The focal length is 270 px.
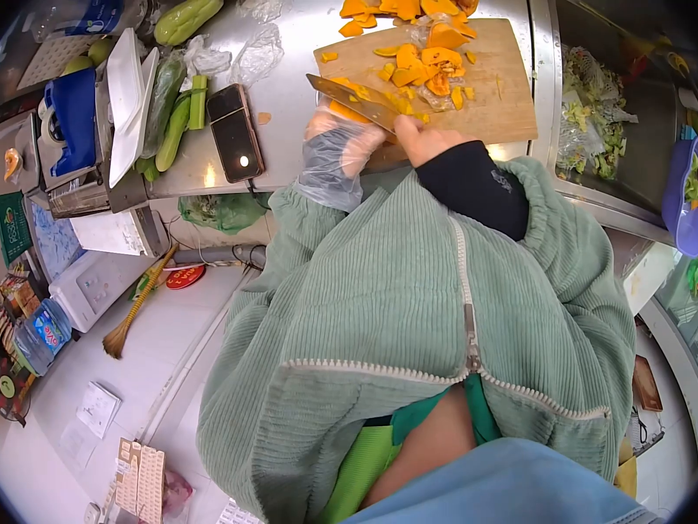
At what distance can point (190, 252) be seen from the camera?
162.1 centimetres

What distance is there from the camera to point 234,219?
4.099 feet

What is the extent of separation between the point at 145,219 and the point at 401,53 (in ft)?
1.962

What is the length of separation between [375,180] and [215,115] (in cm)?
41.0

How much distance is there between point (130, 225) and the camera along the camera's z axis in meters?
0.461

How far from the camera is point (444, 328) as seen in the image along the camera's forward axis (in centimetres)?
16.0

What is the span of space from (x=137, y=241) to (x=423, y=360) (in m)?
0.654

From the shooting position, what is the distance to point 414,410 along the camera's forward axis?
0.132 meters

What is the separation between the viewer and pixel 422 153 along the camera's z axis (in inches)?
9.32

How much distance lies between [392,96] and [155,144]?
0.385m

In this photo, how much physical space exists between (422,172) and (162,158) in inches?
17.98

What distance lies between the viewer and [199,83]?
317mm

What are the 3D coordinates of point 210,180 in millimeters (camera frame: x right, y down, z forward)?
(-255, -150, 430)

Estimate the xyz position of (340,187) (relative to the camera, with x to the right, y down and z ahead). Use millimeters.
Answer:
(-9, -79, 277)

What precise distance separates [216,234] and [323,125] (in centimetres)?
157.9

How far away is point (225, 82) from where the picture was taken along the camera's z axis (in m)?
0.336

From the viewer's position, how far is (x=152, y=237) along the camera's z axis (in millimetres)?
510

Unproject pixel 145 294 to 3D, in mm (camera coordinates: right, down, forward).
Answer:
(-1294, 200, 1332)
